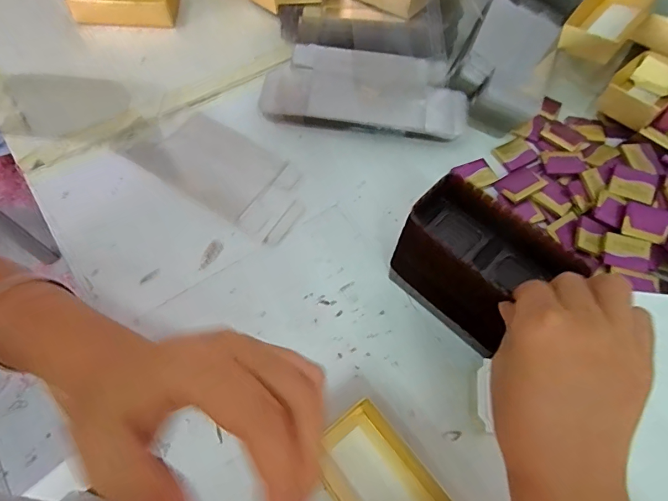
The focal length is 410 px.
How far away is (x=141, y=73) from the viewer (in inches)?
18.25

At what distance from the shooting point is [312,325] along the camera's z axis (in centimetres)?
34.5

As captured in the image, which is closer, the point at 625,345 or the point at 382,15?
the point at 625,345

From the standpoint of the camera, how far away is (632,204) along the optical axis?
382mm

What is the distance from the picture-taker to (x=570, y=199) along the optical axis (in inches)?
15.94

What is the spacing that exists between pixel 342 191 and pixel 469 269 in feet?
0.59

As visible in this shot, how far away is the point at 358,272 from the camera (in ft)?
1.22

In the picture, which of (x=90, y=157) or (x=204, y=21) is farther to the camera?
(x=204, y=21)

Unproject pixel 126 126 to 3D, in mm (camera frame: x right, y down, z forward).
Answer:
(-215, -129, 430)

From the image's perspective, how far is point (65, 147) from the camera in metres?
0.41

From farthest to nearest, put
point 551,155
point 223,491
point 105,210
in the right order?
point 551,155
point 105,210
point 223,491

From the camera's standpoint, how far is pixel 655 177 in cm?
39.1

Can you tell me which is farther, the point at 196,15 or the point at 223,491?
the point at 196,15

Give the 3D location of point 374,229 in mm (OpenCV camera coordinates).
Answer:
(39, -20, 393)

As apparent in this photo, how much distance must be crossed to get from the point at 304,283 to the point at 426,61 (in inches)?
10.56

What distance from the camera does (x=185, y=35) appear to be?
1.643ft

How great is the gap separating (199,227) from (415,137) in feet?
0.75

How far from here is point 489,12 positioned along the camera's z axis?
452mm

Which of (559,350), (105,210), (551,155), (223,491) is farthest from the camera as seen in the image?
(551,155)

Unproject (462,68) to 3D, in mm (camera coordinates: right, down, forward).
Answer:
(133, -189, 430)

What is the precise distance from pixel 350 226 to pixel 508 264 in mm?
155

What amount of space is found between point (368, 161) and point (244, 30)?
24.6 centimetres

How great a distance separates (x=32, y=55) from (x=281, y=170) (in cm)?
32.9
